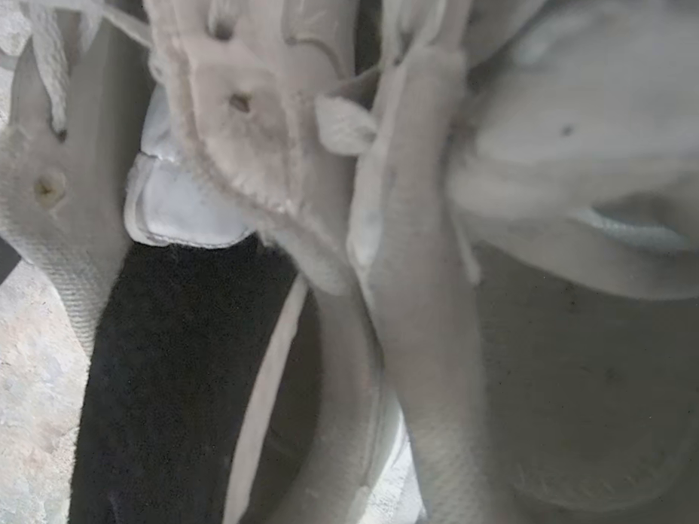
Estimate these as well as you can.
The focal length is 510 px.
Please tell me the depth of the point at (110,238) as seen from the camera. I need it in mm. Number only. 100
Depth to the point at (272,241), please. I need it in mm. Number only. 96
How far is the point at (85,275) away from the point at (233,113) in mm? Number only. 48
